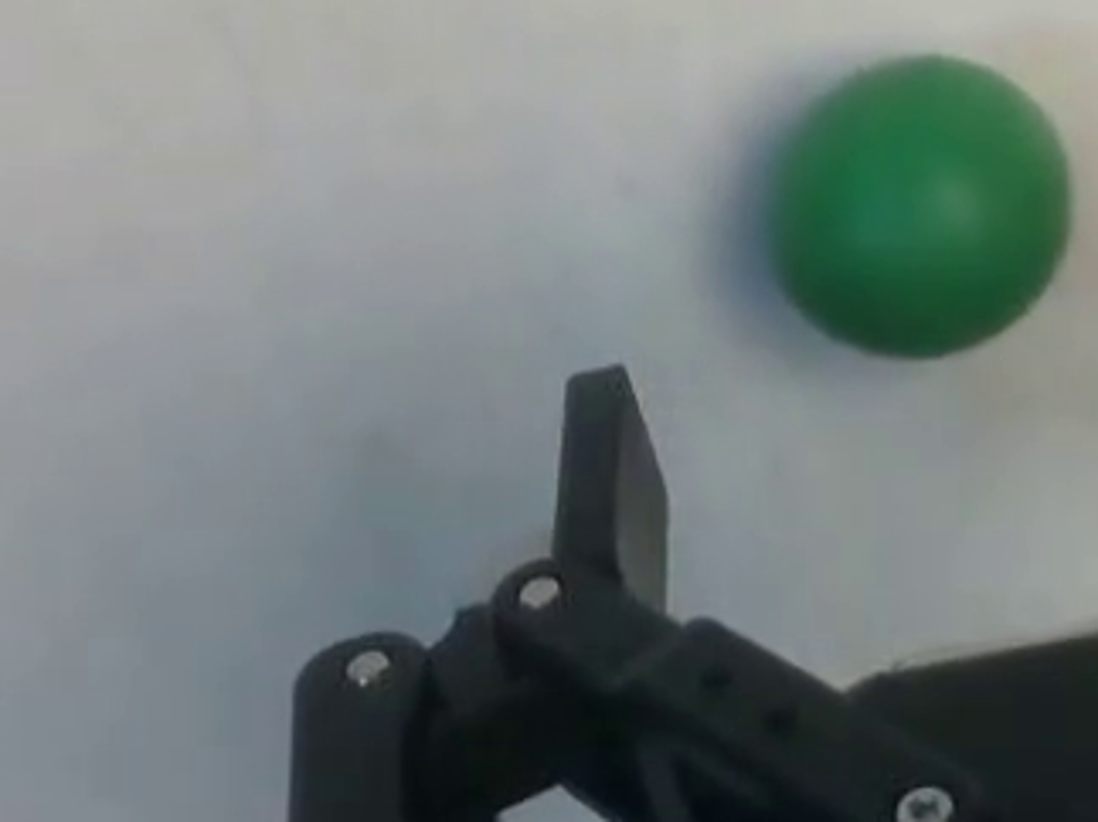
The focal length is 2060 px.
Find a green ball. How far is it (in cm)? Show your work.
Position in the image: (919, 191)
Edges: (773, 207), (1069, 207)
Size in the image = 1069 - 773 = 296 px
True size ≈ 4.1 cm
Distance = focal length × true size / size in the image = 2060 × 4.1 / 296 = 28.5 cm
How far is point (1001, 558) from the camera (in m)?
0.359
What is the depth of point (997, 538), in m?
0.357
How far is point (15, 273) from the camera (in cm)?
32.2
